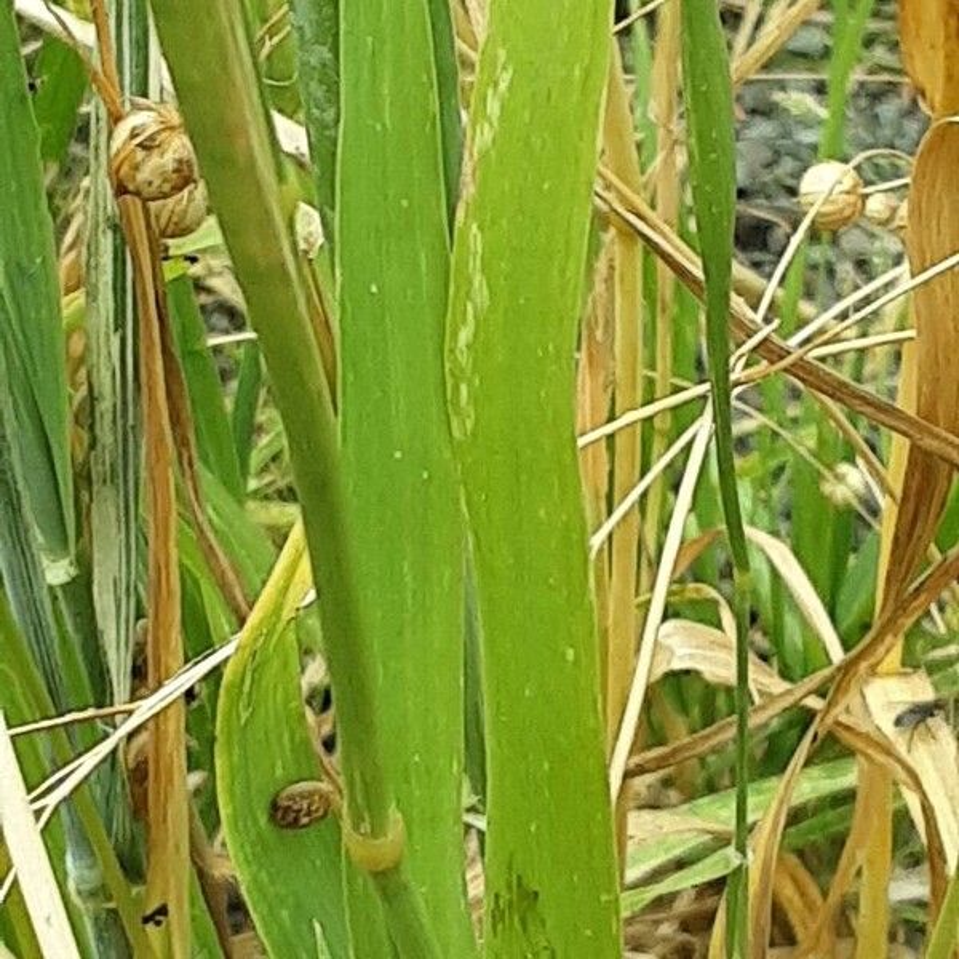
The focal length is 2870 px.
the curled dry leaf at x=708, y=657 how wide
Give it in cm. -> About 0.6 cm
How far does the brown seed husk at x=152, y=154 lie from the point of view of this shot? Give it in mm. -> About 213 mm
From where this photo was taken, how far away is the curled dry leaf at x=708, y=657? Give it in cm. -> About 32.6 cm
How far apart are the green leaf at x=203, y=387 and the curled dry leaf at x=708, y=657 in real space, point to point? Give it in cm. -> About 6.7 cm
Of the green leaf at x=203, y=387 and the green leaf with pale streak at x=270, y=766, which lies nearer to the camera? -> The green leaf with pale streak
